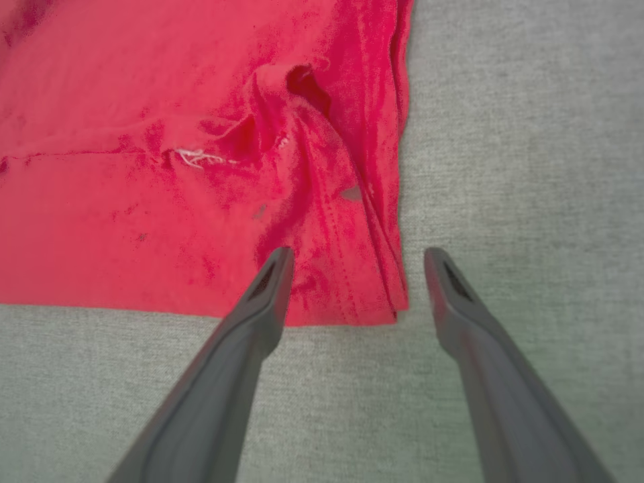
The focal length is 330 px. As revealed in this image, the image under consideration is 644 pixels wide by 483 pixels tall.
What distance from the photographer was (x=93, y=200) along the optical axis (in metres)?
0.173

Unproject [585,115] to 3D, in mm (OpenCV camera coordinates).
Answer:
(98, -47, 111)

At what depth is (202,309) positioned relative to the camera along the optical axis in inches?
5.88

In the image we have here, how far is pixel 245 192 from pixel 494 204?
0.101 meters

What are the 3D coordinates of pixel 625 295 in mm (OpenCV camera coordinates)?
(104, 19, 101)

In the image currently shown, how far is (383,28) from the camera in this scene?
0.445ft

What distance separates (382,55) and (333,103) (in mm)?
29

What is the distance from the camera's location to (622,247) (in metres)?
0.103

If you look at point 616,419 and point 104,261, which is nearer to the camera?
point 616,419

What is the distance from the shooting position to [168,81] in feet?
0.571

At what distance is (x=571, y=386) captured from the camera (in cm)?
10.4

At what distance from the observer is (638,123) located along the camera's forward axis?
10.6 centimetres

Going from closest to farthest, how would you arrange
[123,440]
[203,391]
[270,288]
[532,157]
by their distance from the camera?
1. [203,391]
2. [270,288]
3. [532,157]
4. [123,440]

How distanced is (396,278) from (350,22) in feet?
0.366

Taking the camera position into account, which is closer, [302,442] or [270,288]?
[270,288]

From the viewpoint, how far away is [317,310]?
5.24 inches

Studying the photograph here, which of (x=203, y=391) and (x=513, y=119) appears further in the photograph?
(x=513, y=119)

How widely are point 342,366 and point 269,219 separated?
6.6 centimetres

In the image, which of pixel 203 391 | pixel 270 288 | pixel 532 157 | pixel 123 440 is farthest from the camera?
pixel 123 440

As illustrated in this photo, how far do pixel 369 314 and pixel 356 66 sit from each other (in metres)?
0.104

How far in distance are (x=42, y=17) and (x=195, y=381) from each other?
29.2cm

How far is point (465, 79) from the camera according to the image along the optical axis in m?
0.126

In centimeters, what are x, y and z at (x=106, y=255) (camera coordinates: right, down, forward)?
(-10.4, 0.7, 16.7)
